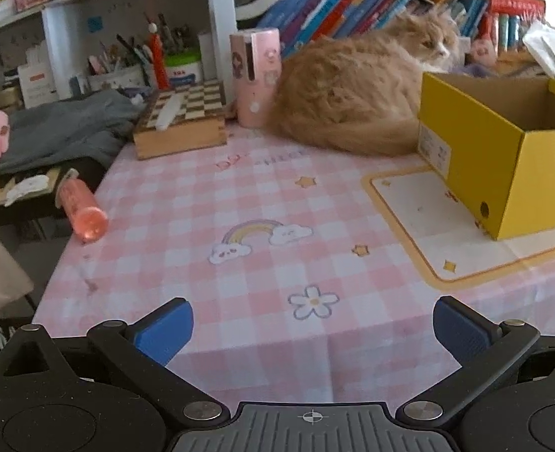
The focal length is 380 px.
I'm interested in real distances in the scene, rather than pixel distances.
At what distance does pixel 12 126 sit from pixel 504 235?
84.3cm

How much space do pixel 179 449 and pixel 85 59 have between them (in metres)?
1.023

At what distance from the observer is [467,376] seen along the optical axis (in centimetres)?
6.7

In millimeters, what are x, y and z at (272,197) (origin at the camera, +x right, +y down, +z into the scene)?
(-6, -32, 431)

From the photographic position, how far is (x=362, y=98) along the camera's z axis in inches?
19.74

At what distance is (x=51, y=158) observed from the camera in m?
0.533

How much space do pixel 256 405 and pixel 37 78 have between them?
3.185 feet

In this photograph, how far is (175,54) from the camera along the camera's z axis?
2.623 ft

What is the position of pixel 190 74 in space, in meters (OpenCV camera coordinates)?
(-0.198, -0.327, 0.767)

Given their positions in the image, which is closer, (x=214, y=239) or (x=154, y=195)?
(x=214, y=239)

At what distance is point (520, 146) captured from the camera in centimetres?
26.5

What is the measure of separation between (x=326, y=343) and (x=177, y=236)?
197 mm

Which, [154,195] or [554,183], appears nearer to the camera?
[554,183]

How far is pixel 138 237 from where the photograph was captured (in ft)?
1.281

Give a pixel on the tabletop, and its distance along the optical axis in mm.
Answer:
[232, 205], 425 mm

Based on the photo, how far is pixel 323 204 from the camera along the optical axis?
0.411 m

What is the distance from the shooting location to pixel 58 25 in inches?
26.94

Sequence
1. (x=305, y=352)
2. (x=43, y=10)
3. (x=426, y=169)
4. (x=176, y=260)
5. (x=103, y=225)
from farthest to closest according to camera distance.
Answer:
(x=43, y=10), (x=426, y=169), (x=103, y=225), (x=176, y=260), (x=305, y=352)
